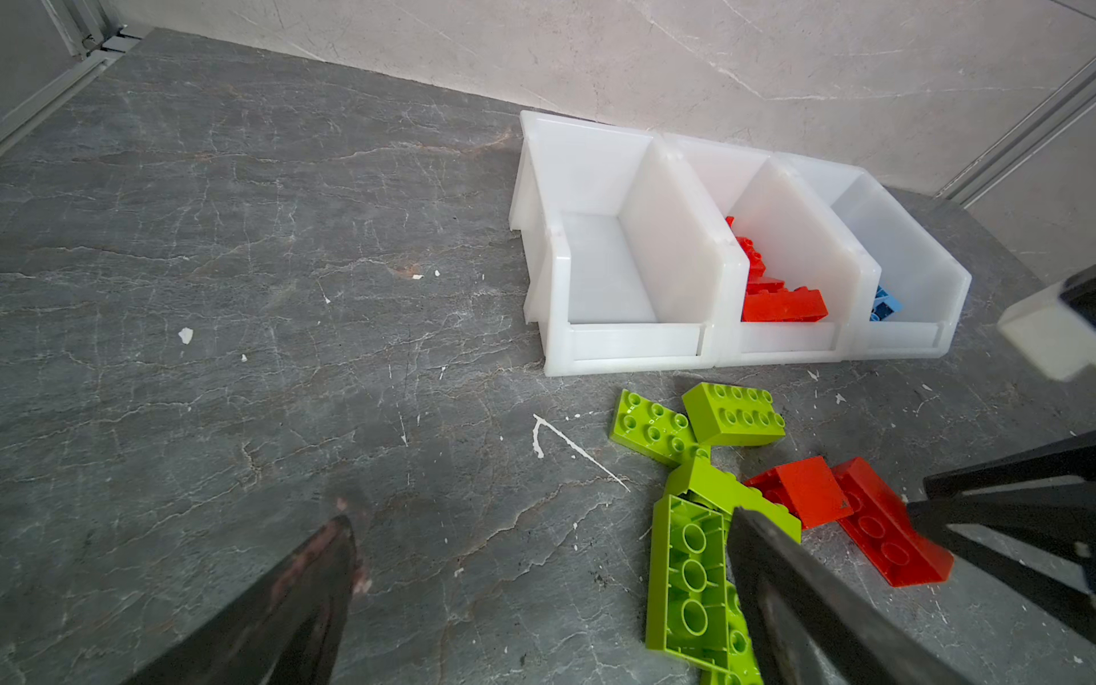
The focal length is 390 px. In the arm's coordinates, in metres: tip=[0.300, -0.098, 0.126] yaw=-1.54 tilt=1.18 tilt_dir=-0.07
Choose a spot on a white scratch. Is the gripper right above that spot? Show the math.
White scratch: at (542, 422)
Going straight down, the gripper lands at: (490, 607)
Offset right in the picture ≈ 0.024 m
Offset up in the picture ≈ 0.089 m
Picture right, in the arm's axes = (cos(yaw), sin(yaw)) = (cos(-1.54), sin(-1.54)) = (0.031, -1.000)
Picture up, in the arm's axes = (-sin(yaw), cos(yaw)) = (1.000, 0.031)
Move = offset right × picture right + offset up × picture up = 0.024 × (0.031, -1.000) + 0.089 × (1.000, 0.031) = (0.090, -0.021) m
Target = tip + move = (0.300, -0.098) + (0.090, -0.021) = (0.390, -0.119) m
Distance to move = √(0.090² + (-0.021)²) = 0.092 m
Lined up (within 0.02 m)? 0.092 ≥ 0.02, so no
